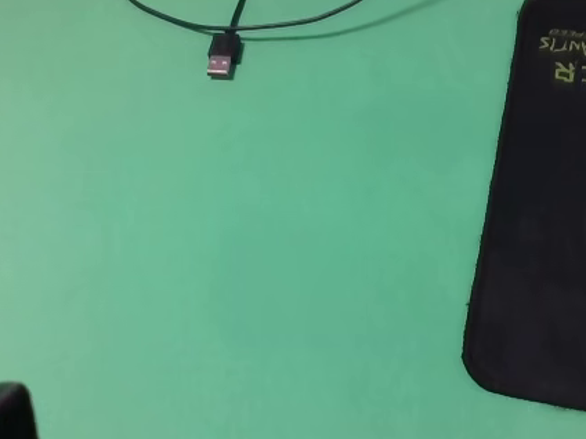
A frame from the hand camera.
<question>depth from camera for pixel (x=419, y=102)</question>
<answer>approximately 447mm</answer>
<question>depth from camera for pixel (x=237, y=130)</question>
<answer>approximately 449mm</answer>
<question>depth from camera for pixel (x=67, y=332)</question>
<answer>approximately 395mm</answer>
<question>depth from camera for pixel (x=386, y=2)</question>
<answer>approximately 491mm</answer>
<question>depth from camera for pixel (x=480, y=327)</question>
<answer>approximately 370mm</answer>
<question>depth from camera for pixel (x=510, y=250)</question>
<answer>approximately 389mm</answer>
